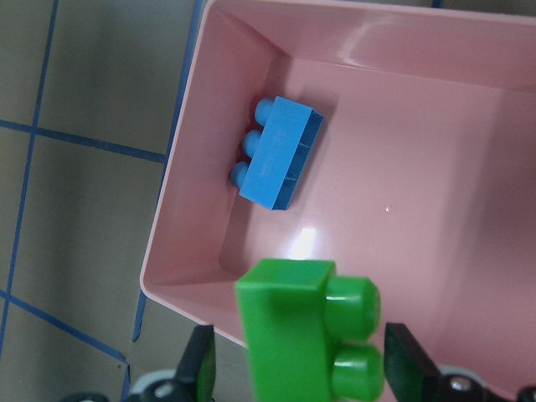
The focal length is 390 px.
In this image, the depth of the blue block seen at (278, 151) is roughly 34.1 cm.
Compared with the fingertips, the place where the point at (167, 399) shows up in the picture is lower.
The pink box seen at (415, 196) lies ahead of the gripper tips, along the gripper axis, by 17.0 cm.
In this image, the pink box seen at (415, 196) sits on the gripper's right.
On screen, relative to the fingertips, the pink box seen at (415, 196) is higher.
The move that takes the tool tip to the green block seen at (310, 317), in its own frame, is 0.4 cm right, 1.5 cm up and 0.9 cm back.
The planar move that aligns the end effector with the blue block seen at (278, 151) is 0.5 cm left and 8.5 cm up.
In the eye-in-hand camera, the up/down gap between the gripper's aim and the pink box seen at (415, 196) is 4.7 cm up.
